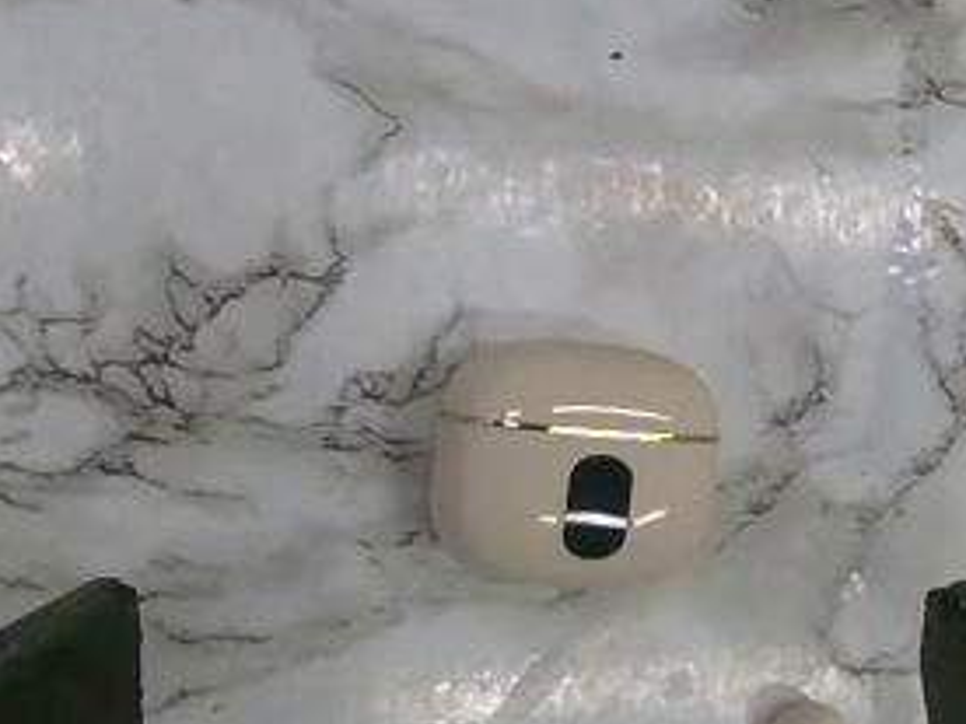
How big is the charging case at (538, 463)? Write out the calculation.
Physical size ≈ 5.2 cm
Edge pixels: (432, 463), (715, 463)
Size in pixels = 715 - 432 = 283 px
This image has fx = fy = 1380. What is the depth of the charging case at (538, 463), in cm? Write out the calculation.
Depth = focal length · physical size / size in pixels = 1380 · 5.2 / 283 = 25.4 cm
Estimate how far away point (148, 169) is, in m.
0.235
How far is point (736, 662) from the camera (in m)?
0.286
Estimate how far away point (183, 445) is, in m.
0.241
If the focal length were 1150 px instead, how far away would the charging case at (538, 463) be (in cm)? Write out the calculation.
Depth = focal length · physical size / size in pixels = 1150 · 5.2 / 283 = 21.1 cm
